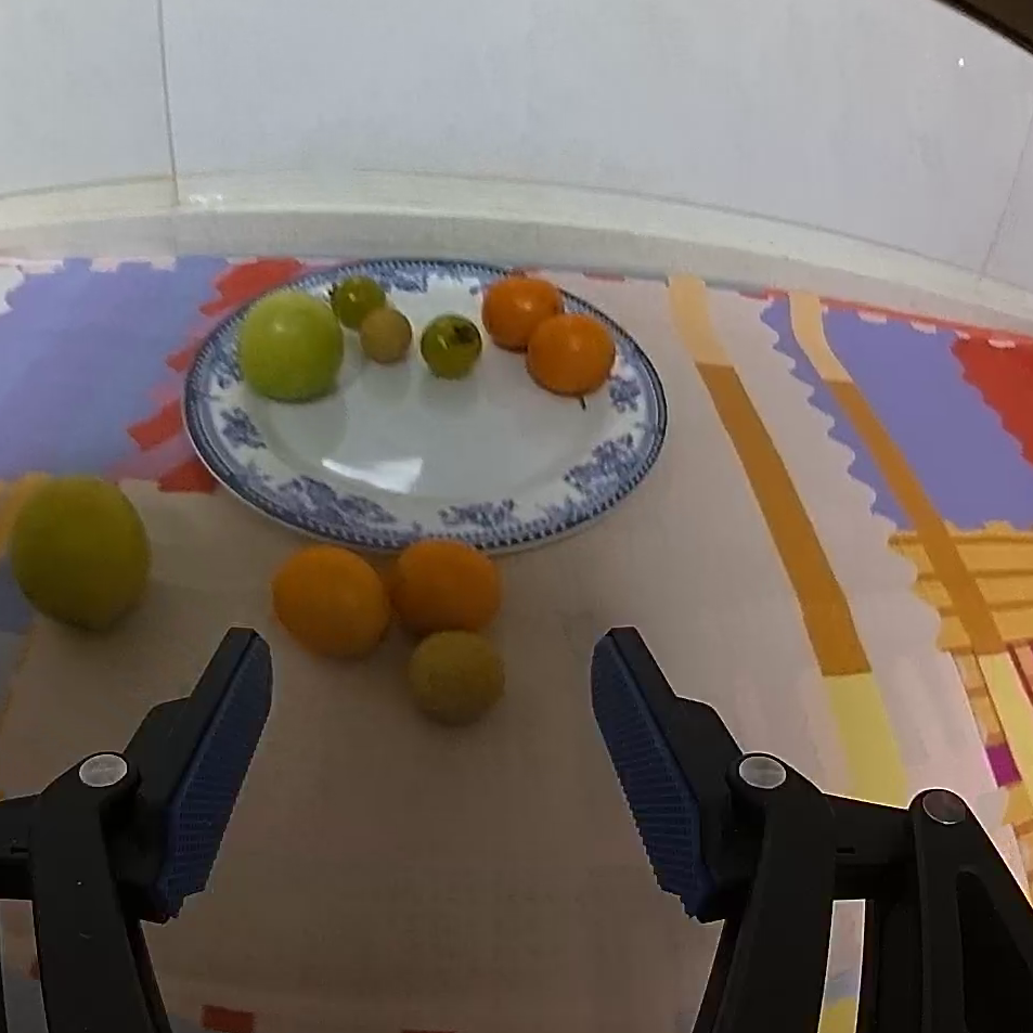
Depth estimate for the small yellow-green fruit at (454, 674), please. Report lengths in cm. 18.0 cm
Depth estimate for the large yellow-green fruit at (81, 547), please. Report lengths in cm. 18.2 cm
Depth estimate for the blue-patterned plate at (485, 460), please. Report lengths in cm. 27.4 cm
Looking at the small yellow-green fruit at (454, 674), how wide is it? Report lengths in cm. 2.7 cm
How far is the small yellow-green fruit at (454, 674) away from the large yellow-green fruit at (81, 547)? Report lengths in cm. 11.7 cm
